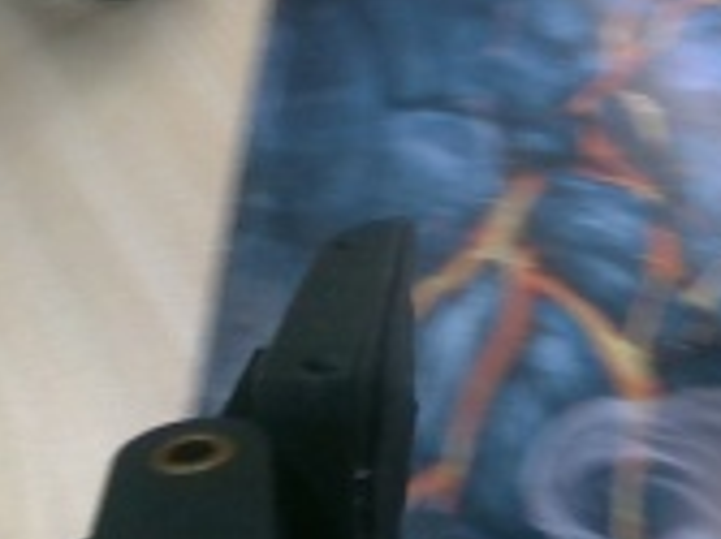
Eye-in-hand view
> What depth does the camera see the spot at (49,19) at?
20.8 cm
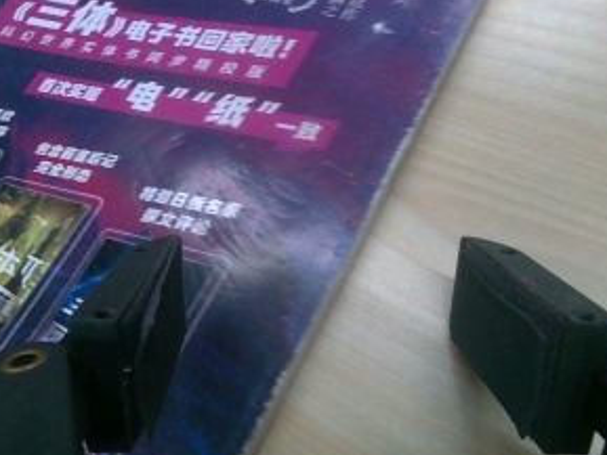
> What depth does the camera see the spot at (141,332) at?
7.0 cm
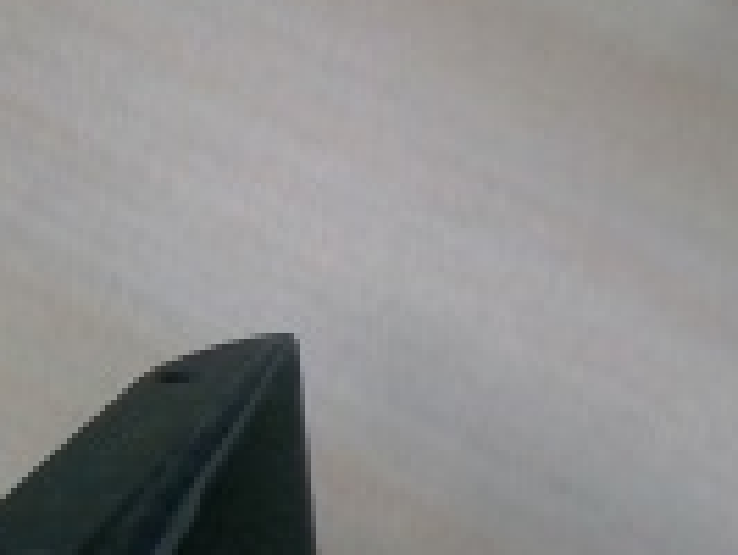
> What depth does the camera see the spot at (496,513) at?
11.8 cm
